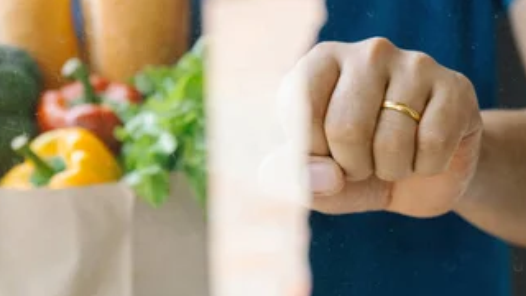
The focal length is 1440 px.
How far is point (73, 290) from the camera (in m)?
1.047
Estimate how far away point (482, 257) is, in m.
1.133
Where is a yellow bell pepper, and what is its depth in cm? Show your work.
Pixel: (61, 161)
Edges: (2, 178), (114, 157)
Span in the image = √((114 − 2)² + (178 − 157)²) = 114 px
Physical span ≈ 8.1 cm
Distance = focal length × physical span ÷ span in the image = 1440 × 8.1 ÷ 114 = 102.3 cm
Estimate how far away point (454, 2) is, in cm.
105.9
